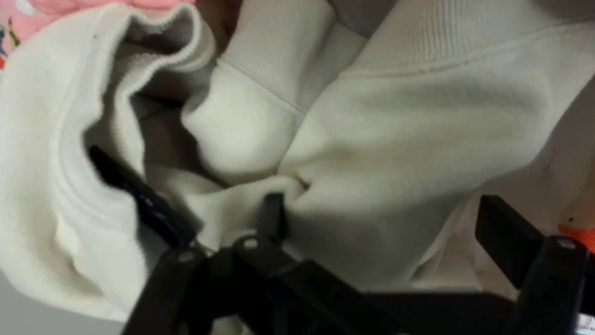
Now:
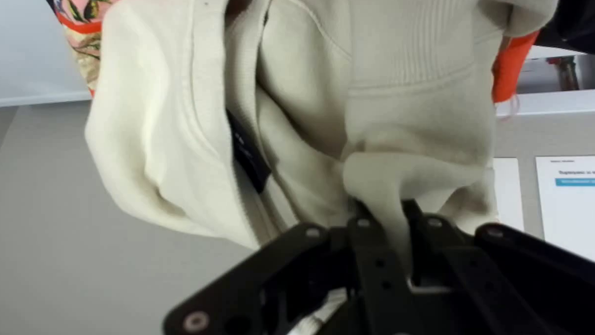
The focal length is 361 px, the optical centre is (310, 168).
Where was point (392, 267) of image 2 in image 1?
on the gripper
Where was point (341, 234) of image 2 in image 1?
on the gripper
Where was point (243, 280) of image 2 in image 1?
on the gripper
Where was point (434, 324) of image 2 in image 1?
on the gripper
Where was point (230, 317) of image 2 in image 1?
on the gripper
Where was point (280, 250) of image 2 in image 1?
on the gripper
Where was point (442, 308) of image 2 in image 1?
on the gripper
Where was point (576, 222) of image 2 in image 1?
out of view
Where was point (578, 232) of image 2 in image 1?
out of view
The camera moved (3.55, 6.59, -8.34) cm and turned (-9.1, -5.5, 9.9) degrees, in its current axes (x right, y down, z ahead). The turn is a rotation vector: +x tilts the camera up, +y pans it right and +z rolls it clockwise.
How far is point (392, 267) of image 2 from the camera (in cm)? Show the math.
In image 1: it moves with the camera, so can't triangulate
Depth by eye ≈ 9.6 cm
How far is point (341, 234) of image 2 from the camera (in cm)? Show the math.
In image 1: it moves with the camera, so can't triangulate
Depth by eye ≈ 12.8 cm
